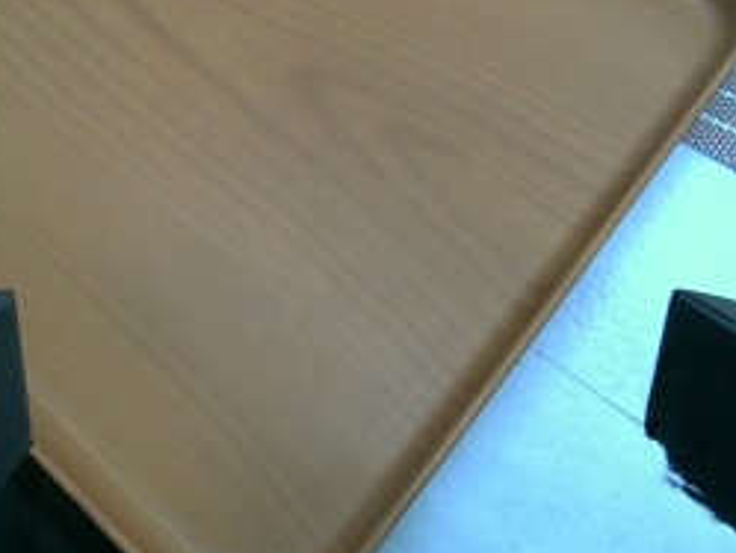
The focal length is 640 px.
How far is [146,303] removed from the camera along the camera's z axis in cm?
18.2

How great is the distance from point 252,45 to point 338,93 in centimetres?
3.8

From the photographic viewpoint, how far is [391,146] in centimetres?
21.0

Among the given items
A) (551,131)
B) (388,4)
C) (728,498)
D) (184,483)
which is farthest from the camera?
(388,4)

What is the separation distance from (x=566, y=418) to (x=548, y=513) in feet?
0.08

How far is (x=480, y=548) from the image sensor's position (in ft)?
0.54

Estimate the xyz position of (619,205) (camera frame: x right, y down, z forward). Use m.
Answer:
(0.071, -0.021, 0.197)

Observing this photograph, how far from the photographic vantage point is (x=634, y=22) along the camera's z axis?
23.6 cm

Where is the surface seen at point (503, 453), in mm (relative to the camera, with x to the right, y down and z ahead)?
(35, 46, 175)

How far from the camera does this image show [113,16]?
0.23 metres

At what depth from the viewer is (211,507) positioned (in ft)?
0.52

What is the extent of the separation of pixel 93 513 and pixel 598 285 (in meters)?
0.15

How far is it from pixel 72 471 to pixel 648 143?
19.6 centimetres

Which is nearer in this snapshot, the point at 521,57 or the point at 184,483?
the point at 184,483

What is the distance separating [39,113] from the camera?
0.689 feet

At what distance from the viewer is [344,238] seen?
0.20 metres

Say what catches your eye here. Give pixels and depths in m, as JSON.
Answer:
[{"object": "white table cover", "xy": [595, 510], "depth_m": 0.171}]

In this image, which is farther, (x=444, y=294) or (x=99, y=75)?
(x=99, y=75)
